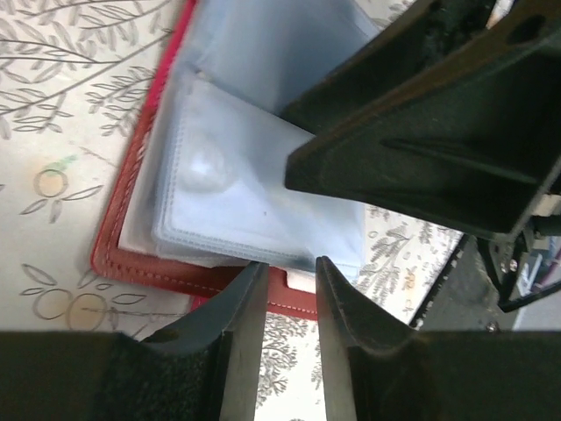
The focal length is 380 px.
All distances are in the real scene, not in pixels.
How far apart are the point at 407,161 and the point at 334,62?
2.94 inches

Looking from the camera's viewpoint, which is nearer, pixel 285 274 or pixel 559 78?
pixel 559 78

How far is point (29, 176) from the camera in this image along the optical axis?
113mm

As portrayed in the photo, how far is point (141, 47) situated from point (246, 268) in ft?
0.278

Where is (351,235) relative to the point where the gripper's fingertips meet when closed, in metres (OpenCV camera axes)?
(0.029, -0.008, 0.028)

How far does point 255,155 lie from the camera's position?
145 mm

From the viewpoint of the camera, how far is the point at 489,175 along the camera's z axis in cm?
12.8

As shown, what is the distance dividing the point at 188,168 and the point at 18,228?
51 millimetres

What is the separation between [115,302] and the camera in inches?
5.02

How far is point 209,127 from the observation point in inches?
5.26

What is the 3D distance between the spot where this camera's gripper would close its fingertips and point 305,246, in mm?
11

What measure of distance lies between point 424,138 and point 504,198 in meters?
0.037

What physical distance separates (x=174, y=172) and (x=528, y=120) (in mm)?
113

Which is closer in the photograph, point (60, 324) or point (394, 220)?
point (60, 324)

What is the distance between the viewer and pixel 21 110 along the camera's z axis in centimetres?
11.2

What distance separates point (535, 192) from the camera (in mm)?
113

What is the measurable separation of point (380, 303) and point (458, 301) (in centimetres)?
9.2

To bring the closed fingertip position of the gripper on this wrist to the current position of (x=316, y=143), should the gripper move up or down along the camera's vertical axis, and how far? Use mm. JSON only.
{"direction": "up", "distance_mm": 42}

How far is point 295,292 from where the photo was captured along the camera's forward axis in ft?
0.566

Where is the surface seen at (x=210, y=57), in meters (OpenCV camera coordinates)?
(-0.025, -0.056, 0.139)

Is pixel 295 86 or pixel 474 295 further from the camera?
pixel 474 295

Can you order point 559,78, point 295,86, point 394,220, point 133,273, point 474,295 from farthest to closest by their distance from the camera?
point 474,295 → point 394,220 → point 295,86 → point 133,273 → point 559,78

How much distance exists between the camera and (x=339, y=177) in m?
0.128

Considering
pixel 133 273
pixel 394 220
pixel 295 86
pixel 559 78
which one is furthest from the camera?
pixel 394 220

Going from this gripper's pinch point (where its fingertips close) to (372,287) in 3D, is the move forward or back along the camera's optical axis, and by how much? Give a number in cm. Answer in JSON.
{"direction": "forward", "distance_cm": 6.2}

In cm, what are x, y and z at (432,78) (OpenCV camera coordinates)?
(4.6, -4.0, 11.1)

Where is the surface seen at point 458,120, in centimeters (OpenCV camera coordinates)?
(5.5, -2.8, 11.5)
